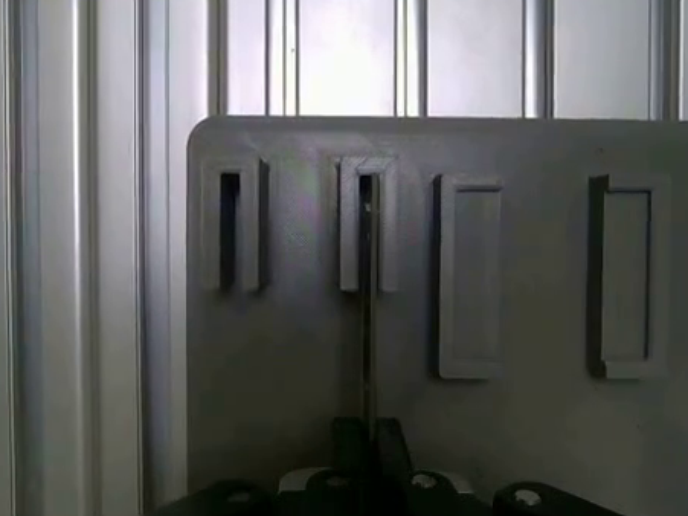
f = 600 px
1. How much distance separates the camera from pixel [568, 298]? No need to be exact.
18 centimetres
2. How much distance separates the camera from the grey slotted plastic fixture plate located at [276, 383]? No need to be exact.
18 centimetres
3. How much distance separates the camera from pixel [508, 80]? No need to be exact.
19 centimetres
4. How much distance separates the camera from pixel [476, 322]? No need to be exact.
17 centimetres
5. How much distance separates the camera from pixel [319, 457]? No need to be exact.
18 centimetres
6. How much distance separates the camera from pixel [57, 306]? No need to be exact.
18 centimetres
